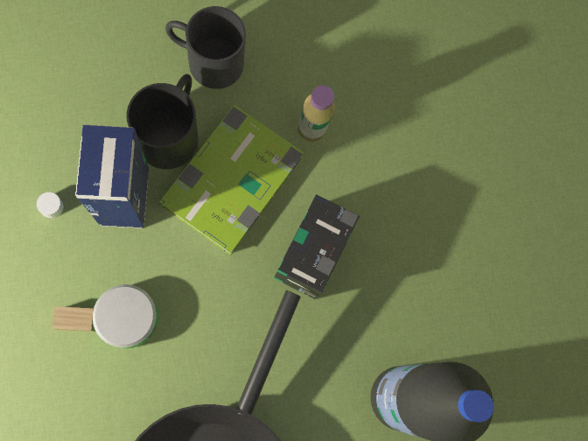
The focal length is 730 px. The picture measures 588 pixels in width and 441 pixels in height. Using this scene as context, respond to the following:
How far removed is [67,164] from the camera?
3.409 feet

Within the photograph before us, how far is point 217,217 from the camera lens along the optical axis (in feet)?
3.353

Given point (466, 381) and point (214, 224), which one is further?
point (214, 224)

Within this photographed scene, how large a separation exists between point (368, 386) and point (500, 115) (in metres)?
0.457

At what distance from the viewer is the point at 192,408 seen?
0.940 m

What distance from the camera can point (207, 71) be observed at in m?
1.026

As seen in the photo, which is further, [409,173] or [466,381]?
[409,173]

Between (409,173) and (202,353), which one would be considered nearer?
(202,353)

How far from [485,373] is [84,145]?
626 millimetres

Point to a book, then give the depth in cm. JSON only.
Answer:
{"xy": [231, 179], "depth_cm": 103.6}

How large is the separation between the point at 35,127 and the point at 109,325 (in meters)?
0.317

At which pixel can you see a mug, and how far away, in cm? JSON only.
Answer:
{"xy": [213, 42], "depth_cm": 109.6}

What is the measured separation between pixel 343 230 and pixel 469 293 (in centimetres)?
22.2

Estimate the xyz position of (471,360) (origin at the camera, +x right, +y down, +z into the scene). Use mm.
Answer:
(249, 197, 1033)

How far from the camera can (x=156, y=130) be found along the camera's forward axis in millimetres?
1058

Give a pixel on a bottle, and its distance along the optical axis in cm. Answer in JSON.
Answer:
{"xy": [316, 114], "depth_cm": 98.4}

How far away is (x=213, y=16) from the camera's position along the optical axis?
3.380ft

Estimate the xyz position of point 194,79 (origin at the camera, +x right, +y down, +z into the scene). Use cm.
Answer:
(-14.9, -21.2, 108.5)

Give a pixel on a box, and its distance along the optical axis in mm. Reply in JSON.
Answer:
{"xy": [316, 247], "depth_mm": 966}

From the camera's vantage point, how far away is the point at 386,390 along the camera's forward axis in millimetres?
918

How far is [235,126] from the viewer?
1.054m
